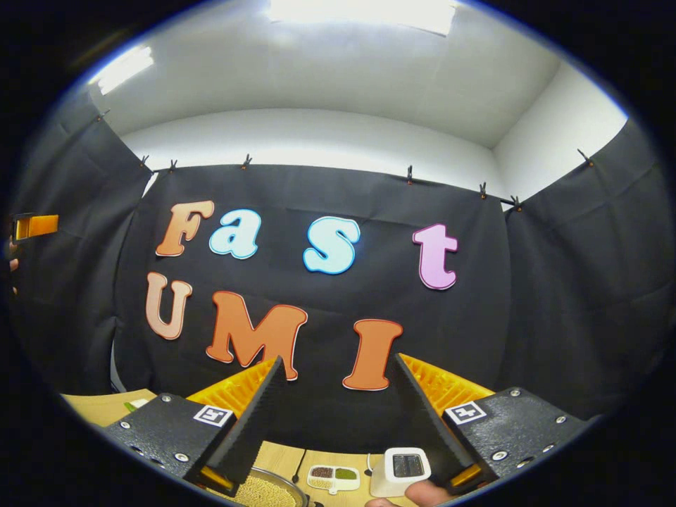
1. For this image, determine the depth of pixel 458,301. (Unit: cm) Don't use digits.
Sixty-four centimetres.
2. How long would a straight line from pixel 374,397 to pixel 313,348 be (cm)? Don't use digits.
Twenty-seven centimetres.
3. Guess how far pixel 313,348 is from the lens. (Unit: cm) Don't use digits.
Fifty-eight centimetres.
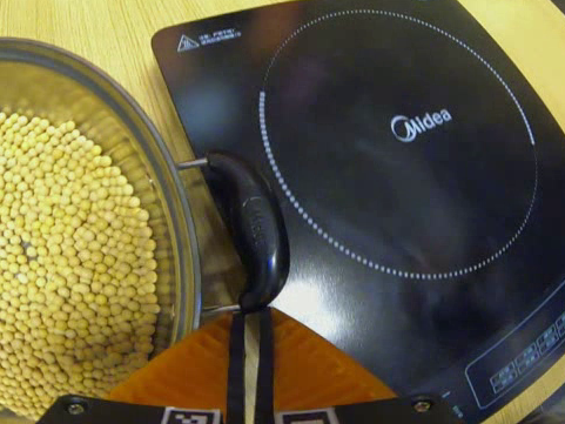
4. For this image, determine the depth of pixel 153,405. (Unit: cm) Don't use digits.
Seven centimetres.
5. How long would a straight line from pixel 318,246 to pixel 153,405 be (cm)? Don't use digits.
Ten centimetres.
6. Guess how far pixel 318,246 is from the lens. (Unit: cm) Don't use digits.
Sixteen centimetres.
